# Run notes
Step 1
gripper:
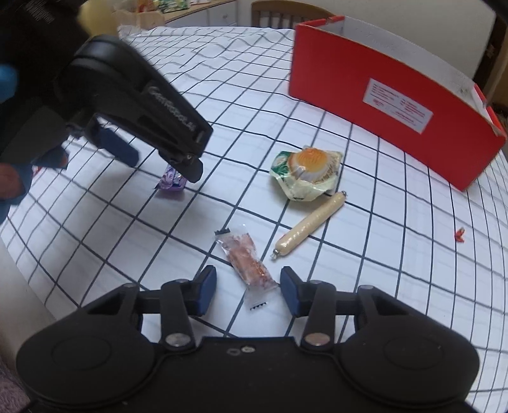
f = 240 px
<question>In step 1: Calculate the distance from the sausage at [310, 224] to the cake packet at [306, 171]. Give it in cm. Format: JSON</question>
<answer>{"result_cm": 4.1}</answer>
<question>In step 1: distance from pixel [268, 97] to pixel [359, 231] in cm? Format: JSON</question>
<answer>{"result_cm": 21.0}</answer>
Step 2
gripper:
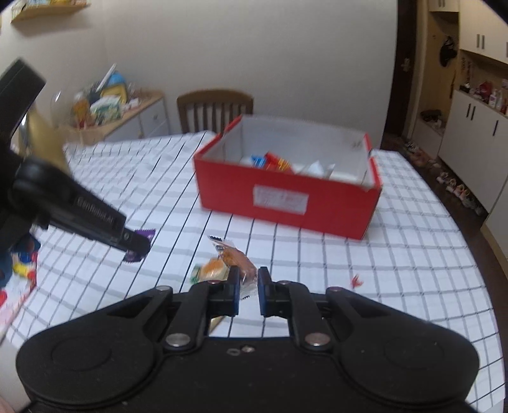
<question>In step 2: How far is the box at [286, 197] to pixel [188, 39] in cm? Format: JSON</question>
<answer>{"result_cm": 113.1}</answer>
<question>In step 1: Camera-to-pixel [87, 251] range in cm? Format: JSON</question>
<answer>{"result_cm": 17.2}</answer>
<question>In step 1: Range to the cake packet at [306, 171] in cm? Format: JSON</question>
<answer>{"result_cm": 17.9}</answer>
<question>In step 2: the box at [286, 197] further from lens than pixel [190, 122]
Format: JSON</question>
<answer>{"result": false}</answer>
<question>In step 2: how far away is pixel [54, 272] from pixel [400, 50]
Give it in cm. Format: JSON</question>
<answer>{"result_cm": 334.7}</answer>
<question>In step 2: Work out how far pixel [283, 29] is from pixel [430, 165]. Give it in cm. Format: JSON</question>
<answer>{"result_cm": 207.9}</answer>
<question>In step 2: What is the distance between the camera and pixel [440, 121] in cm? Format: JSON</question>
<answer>{"result_cm": 180.7}</answer>
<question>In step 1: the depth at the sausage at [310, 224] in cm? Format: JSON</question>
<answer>{"result_cm": 17.9}</answer>
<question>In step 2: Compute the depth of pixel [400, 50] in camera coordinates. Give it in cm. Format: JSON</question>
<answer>{"result_cm": 185.0}</answer>
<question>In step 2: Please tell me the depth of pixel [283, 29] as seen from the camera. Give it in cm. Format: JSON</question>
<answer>{"result_cm": 88.2}</answer>
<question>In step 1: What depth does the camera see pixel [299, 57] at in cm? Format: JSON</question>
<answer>{"result_cm": 23.3}</answer>
